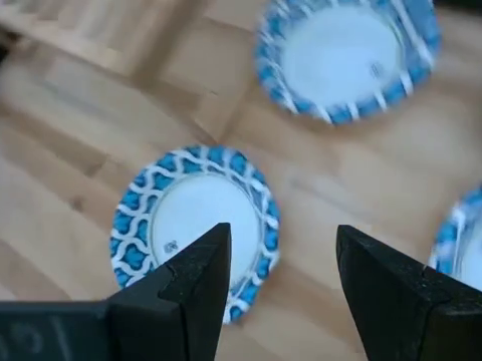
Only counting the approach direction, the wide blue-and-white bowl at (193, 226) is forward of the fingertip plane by 0.236 metres.
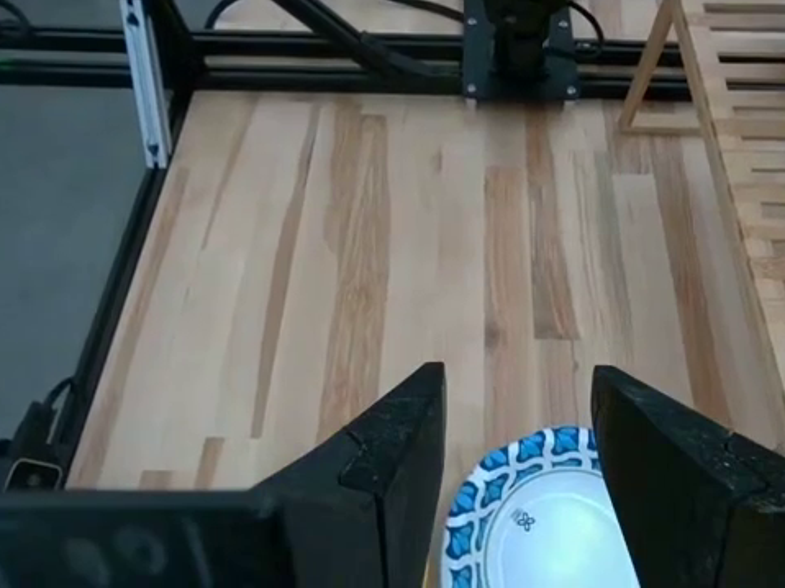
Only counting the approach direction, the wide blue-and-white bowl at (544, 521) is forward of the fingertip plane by 0.220 metres.
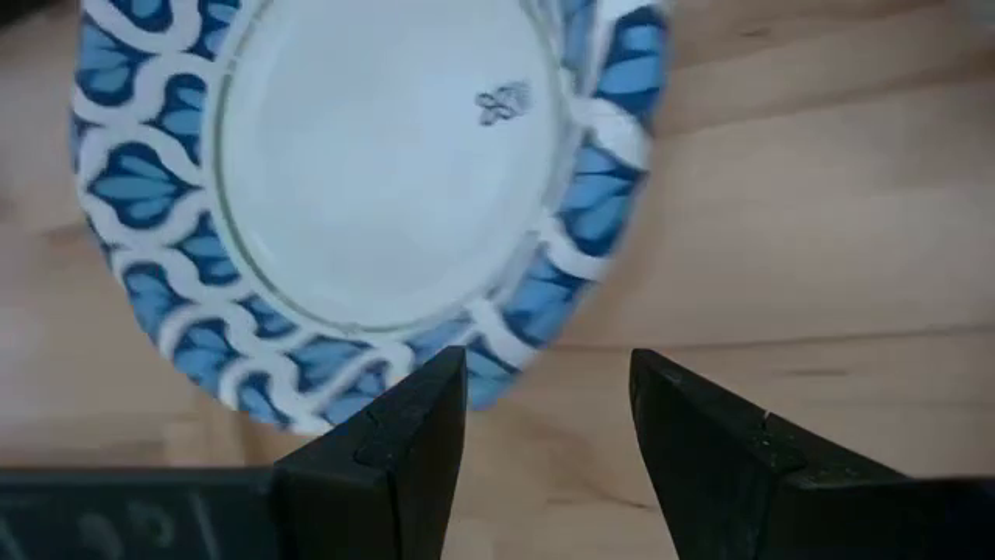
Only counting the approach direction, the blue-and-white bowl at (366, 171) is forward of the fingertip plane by 0.080 metres.
